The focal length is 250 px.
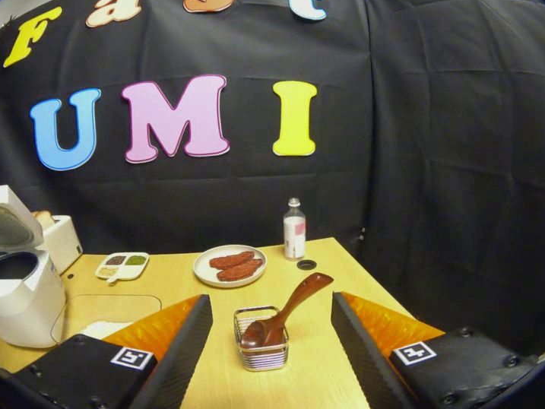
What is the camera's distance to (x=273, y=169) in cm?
85.1

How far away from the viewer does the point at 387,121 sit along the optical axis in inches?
32.67

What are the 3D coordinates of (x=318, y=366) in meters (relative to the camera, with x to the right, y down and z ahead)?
(0.078, 0.309, 0.316)

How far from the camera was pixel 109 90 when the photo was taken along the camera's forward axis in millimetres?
592

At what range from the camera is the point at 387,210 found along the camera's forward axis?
0.904 m

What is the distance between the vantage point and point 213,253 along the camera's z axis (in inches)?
27.91

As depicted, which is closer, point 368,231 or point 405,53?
point 405,53

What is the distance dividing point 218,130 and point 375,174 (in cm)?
65.1

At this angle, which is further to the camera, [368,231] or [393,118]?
[368,231]

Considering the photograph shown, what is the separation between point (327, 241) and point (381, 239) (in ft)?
1.055

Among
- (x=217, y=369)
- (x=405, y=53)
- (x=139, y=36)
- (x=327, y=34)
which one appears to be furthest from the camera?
(x=327, y=34)

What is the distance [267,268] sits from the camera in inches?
25.54

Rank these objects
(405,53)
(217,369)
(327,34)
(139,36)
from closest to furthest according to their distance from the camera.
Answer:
(217,369), (139,36), (405,53), (327,34)

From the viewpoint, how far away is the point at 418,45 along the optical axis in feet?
1.949

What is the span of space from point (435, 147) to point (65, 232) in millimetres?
1284

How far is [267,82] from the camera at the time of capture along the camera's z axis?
75.4 centimetres

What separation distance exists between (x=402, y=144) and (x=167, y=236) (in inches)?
37.65

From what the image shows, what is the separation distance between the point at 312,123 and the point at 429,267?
75.4cm

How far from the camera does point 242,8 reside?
631mm

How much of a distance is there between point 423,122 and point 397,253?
58.3 centimetres

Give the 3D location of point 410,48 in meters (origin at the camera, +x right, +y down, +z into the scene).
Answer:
(0.540, -0.668, 0.627)

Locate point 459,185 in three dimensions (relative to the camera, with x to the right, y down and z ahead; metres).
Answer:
(0.607, -0.060, 0.613)

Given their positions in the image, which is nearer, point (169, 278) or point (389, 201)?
point (169, 278)
